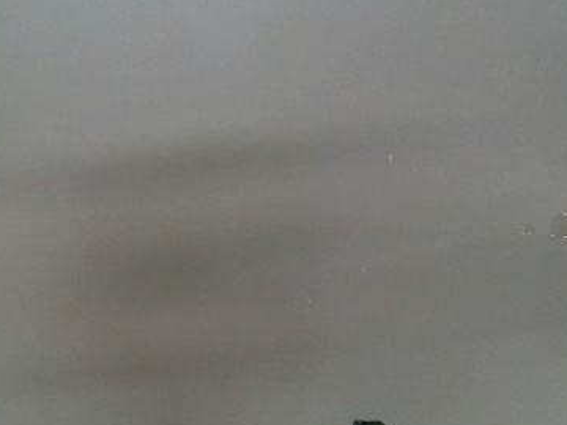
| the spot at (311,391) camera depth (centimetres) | 60.9 |
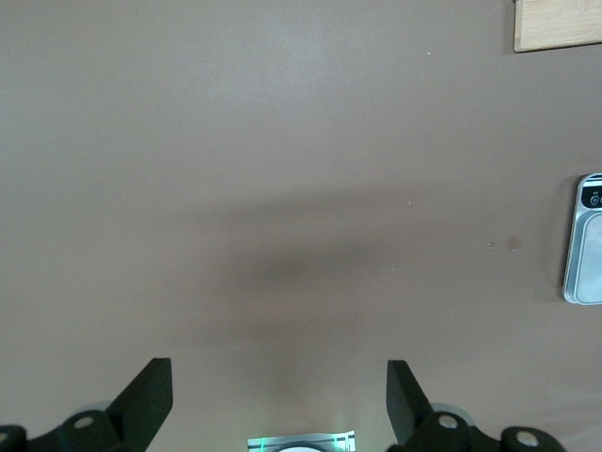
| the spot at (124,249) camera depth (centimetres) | 54.7 |
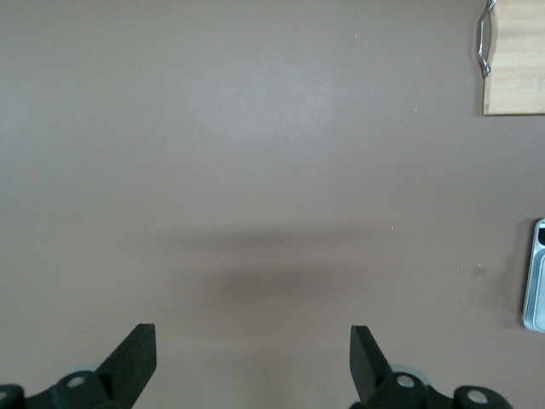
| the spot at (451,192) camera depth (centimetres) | 56.0 |
